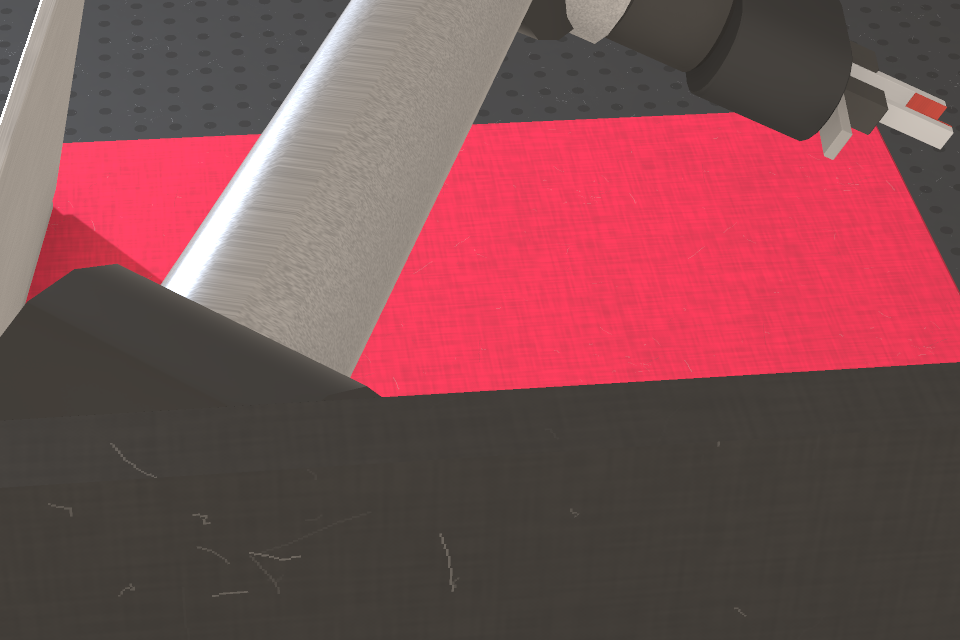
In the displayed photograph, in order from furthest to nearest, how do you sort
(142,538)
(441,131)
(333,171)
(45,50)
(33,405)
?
(45,50)
(441,131)
(333,171)
(33,405)
(142,538)

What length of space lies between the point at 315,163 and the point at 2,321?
386 millimetres

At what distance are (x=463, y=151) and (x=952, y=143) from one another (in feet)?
4.271

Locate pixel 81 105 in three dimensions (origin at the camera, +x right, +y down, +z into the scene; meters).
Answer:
(-0.449, -0.242, 2.560)

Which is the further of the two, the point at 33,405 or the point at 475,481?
the point at 33,405

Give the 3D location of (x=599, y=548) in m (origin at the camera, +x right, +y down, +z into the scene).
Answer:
(0.025, 0.047, 0.466)

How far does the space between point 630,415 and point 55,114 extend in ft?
2.590

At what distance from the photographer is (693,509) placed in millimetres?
463

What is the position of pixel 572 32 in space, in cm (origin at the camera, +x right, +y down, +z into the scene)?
(4.5, -13.9, 109.9)

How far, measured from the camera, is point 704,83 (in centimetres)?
109.8

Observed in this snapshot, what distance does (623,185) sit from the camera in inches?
53.43

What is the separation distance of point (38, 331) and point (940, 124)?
24.22 inches

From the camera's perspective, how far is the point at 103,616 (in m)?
0.459

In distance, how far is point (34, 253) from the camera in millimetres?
1248

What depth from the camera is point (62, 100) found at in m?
1.227

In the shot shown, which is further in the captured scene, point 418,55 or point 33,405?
point 418,55

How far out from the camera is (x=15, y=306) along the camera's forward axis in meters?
1.184

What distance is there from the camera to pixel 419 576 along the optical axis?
464 mm

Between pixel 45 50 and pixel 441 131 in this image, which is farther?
pixel 45 50

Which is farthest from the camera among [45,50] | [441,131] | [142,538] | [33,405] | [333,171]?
[45,50]

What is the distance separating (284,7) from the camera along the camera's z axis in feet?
9.011

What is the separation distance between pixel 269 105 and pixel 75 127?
21.9 cm

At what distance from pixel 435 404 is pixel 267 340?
214 mm
